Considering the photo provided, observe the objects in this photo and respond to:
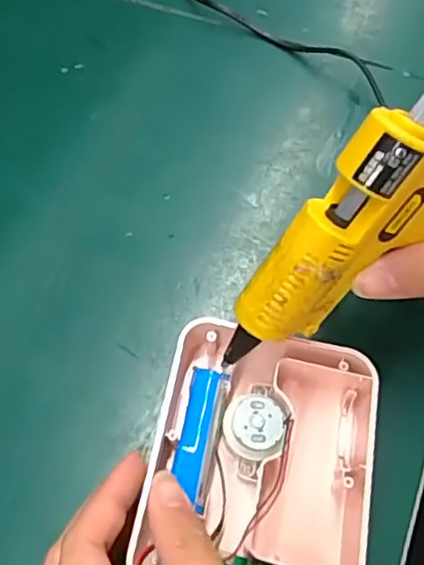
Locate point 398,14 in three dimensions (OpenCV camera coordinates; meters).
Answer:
(0.148, -0.215, 0.455)

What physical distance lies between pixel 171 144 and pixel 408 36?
0.676ft

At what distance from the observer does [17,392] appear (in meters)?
0.331

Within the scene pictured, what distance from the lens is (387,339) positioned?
0.333 metres

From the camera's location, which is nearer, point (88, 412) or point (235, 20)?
point (88, 412)

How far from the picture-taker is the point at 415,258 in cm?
25.6

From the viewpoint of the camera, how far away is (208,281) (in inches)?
14.13

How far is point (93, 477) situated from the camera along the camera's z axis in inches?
12.21

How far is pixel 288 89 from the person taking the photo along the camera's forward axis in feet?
1.403

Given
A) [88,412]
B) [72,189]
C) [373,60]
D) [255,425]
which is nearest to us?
[255,425]

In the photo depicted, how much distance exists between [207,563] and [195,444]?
0.059 meters

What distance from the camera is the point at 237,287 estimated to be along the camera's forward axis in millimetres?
358

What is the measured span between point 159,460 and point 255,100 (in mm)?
267

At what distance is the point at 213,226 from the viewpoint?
373 millimetres

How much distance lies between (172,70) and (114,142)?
0.271ft

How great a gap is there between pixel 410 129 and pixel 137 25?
1.022 ft

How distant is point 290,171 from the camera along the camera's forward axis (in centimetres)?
39.3

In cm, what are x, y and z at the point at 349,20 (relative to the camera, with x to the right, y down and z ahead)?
(11.0, -21.0, 45.1)

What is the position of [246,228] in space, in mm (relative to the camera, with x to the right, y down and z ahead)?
(22, -36, 374)

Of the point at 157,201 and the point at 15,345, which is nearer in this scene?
the point at 15,345

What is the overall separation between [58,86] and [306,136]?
193 mm

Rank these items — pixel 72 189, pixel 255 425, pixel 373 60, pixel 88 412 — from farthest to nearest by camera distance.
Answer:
1. pixel 373 60
2. pixel 72 189
3. pixel 88 412
4. pixel 255 425
